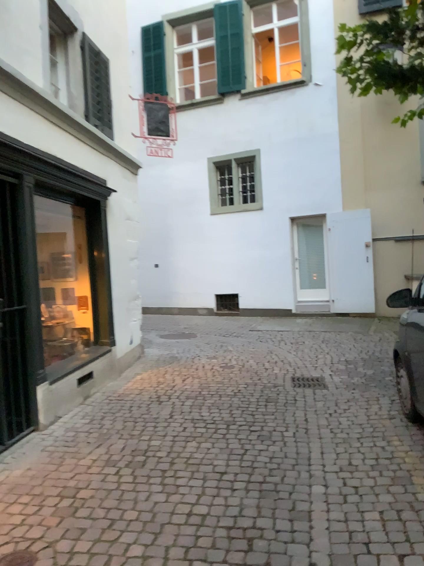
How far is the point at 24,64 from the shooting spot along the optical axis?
4152 mm

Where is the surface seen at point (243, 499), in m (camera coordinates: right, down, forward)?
(0.19, 1.30, 2.73)

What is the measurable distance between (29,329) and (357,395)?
316 centimetres

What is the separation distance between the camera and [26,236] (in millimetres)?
4066

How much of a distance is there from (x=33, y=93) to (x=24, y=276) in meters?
1.68

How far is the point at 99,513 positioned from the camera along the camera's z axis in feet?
8.63

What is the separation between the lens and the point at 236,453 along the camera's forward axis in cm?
339

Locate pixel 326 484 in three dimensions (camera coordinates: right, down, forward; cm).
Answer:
(71, 127, 288)

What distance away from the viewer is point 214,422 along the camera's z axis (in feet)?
13.3

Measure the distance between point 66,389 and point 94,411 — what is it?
0.37 metres

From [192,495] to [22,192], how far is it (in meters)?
2.83

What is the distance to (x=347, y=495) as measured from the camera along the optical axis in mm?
2730

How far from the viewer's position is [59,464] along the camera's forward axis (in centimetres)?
327

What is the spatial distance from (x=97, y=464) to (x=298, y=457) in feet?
4.61

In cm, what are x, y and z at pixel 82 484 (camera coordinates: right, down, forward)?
(-82, 132, 297)

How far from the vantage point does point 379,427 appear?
3.75 m

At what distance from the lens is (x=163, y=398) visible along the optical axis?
15.7 feet
